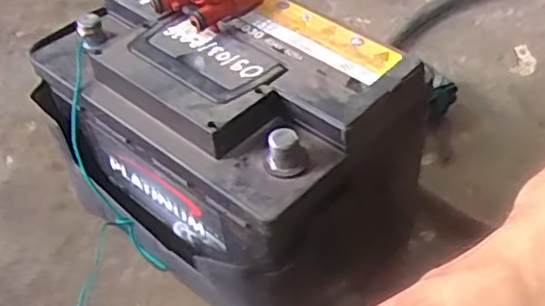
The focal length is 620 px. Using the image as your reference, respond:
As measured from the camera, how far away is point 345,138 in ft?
1.225

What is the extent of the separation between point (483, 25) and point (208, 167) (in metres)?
0.495

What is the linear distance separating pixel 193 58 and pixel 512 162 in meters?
0.345

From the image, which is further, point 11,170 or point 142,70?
point 11,170

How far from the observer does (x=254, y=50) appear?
0.425 meters

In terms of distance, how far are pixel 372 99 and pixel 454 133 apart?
26.4 cm

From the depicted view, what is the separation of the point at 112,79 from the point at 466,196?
0.340m

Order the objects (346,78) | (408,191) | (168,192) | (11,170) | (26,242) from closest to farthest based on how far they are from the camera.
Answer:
(346,78)
(168,192)
(408,191)
(26,242)
(11,170)

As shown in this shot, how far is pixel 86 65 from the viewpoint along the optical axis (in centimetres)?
44.6

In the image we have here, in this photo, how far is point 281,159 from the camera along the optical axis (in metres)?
0.364

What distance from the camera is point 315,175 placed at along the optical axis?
1.217 feet

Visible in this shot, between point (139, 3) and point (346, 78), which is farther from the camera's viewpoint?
point (139, 3)

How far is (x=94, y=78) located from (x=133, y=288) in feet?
0.581

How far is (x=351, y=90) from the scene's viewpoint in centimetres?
39.1

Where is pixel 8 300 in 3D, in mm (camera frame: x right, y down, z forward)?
(-209, 118, 522)

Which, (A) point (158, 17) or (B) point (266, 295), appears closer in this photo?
(B) point (266, 295)

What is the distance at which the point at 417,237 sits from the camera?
0.534m

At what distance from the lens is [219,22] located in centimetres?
44.1

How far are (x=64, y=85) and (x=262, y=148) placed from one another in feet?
0.513

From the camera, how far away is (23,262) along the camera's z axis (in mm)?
548

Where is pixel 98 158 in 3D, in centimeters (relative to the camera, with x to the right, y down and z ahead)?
(-13.4, 0.4, 50.4)

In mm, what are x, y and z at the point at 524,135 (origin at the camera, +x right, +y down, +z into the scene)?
(256, -18, 614)

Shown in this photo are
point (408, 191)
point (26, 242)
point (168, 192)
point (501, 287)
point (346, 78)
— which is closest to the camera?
point (501, 287)
